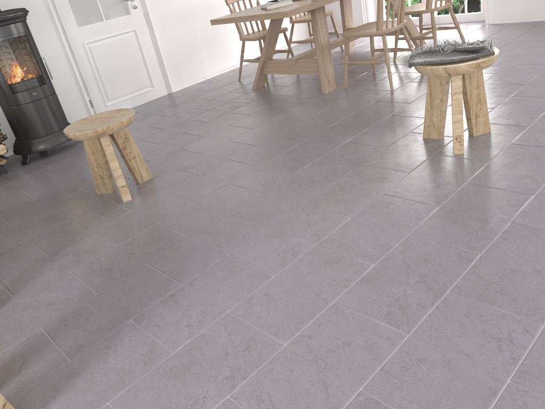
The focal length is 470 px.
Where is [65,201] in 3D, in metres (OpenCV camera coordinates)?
(-1.36, -0.02, 3.11)

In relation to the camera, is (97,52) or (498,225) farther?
(97,52)

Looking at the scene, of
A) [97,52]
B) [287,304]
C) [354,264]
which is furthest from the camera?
[97,52]

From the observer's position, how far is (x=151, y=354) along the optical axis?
1.64 meters

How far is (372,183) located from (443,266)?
2.59 ft

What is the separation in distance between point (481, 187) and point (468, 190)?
0.07 metres

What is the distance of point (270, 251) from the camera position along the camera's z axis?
2070 mm

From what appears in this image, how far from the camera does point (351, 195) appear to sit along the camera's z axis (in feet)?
7.79

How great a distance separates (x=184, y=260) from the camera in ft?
7.05

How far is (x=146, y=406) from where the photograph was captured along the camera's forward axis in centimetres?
144

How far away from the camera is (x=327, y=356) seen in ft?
4.83

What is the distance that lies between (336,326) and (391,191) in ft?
3.14

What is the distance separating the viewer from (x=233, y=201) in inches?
102

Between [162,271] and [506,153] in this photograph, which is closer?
[162,271]

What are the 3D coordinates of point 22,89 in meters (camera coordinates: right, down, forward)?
(-2.06, -0.95, 3.90)

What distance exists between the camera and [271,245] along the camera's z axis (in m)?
2.12

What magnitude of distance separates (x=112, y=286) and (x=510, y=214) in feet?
5.66

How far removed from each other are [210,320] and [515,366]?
1002mm

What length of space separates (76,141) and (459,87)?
134 inches

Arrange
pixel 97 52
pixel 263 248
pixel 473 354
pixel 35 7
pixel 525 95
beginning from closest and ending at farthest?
pixel 473 354, pixel 263 248, pixel 525 95, pixel 35 7, pixel 97 52

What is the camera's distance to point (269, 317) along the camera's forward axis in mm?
1691

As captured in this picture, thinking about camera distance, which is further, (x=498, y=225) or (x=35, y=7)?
(x=35, y=7)

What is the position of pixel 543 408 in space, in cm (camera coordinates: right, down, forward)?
(68, 51, 118)
